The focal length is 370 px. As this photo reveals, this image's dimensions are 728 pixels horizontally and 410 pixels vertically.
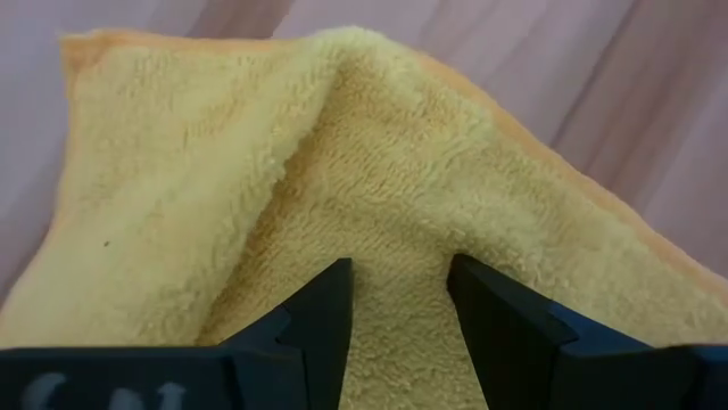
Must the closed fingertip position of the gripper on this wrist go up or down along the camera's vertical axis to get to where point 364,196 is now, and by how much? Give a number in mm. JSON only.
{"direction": "up", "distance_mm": 23}

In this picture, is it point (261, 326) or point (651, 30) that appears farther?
point (651, 30)

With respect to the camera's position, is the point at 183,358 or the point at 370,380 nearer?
the point at 183,358

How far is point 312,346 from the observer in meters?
0.06

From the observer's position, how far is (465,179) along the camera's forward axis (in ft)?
0.34

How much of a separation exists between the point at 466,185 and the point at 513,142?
0.02 metres

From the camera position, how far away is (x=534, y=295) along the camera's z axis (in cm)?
7.8

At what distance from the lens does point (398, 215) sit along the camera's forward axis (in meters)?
0.10

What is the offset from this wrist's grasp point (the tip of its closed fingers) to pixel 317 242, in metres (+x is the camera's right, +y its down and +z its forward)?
(-0.025, -0.009, 0.000)

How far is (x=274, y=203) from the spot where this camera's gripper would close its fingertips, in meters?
0.04

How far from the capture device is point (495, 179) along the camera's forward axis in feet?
0.34

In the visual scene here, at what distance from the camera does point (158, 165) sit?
0.11 metres

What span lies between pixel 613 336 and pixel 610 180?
5.4 centimetres

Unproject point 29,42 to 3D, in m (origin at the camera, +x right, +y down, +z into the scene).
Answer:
(-0.110, -0.054, 0.119)

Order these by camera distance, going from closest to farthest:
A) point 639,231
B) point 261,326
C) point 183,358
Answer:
point 183,358, point 261,326, point 639,231

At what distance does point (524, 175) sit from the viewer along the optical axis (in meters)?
0.10

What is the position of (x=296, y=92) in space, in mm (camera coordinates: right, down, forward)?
(-21, -33, 106)

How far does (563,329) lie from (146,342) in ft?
0.35

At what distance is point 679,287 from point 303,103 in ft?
0.37

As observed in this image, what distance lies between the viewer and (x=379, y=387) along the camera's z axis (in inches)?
4.12

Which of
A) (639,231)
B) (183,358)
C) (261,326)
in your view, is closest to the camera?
(183,358)

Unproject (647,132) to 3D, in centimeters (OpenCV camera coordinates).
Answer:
(7.6, -2.1, 9.8)

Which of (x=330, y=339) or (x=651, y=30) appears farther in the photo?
(x=651, y=30)

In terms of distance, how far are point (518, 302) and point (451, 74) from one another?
0.217 feet

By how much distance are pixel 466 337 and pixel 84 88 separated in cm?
13.8

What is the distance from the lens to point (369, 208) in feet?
0.35

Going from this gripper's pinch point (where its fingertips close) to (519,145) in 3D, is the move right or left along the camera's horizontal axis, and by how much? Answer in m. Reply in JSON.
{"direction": "right", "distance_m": 0.032}
